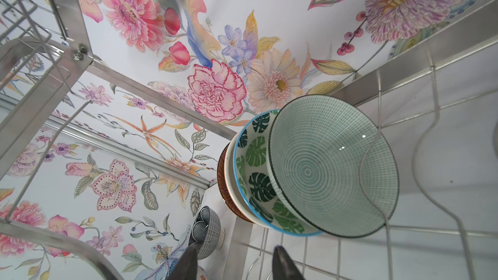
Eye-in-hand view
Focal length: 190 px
Q: Self-check: in my camera frame, up or down to aim at the dish rack at x=439, y=62?
A: Up
Q: Is the gripper currently to the right of the leaf-print bowl at x=254, y=175, so that it must move left? Reply YES or NO.
A: NO
Q: What is the distance between the camera and the leaf-print bowl at x=254, y=175? A rough figure will do.
A: 22 cm
Q: How far past the fingertips, in the pointing direction, is the dish rack at x=439, y=62? A rough figure will do.
A: 9 cm
Q: In gripper-forward terms, how far away is the pale teal bowl at x=332, y=165 from the tips? A rough figure will do.
A: 10 cm
Q: Should the jaws be shifted right to match up with the dish rack at x=439, y=62? Reply YES or NO.
A: YES
